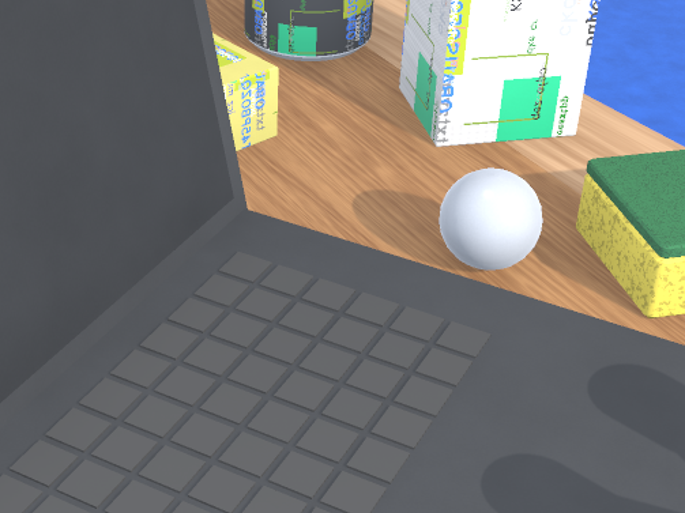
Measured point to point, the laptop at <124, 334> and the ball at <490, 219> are 6 in apart.
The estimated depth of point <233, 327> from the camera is 19 in.
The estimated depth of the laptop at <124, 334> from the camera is 18 in.
